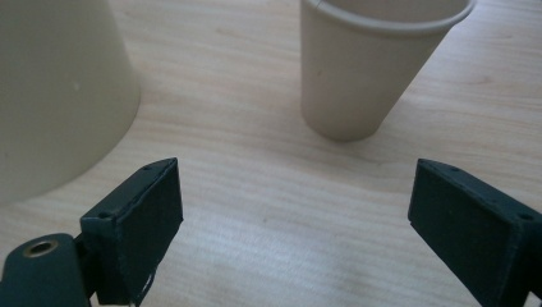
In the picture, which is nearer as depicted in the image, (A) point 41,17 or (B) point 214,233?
(A) point 41,17

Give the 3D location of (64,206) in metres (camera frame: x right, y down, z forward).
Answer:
(-0.110, 0.028, 0.147)

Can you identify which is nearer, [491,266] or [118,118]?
[491,266]

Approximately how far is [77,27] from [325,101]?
121 millimetres

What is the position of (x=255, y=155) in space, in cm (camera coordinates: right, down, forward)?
(-0.9, 0.1, 16.5)

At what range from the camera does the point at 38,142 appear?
0.421ft

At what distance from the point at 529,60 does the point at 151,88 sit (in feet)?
0.942

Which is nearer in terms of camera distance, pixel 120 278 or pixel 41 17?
pixel 120 278

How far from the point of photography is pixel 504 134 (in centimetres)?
17.4

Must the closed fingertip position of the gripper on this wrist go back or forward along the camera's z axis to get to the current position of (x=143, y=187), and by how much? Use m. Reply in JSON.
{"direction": "back", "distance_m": 0.040}

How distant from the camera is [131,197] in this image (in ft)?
0.221

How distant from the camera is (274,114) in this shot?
0.184m

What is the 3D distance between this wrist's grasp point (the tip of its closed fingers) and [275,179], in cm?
4.5

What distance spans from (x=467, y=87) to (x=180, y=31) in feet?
0.749

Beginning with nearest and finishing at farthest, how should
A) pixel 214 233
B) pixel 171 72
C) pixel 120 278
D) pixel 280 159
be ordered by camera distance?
pixel 120 278
pixel 214 233
pixel 280 159
pixel 171 72

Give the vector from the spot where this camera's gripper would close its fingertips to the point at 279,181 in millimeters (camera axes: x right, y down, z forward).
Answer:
(-4, 9, 44)

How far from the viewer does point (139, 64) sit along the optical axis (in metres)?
0.212

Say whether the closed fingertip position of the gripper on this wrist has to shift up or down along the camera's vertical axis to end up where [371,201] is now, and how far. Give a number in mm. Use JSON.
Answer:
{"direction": "down", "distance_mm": 19}

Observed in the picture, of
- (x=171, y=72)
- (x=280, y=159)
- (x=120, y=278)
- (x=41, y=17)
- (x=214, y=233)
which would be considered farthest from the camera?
(x=171, y=72)

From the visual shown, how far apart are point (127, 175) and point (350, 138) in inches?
5.21

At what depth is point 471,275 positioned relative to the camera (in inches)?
2.74

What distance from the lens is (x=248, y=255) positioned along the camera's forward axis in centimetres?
13.4

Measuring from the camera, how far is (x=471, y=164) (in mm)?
162

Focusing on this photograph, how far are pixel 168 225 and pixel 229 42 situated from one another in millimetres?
183

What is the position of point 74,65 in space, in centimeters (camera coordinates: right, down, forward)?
(-9.0, -4.0, 12.7)

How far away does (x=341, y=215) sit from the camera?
0.145 meters
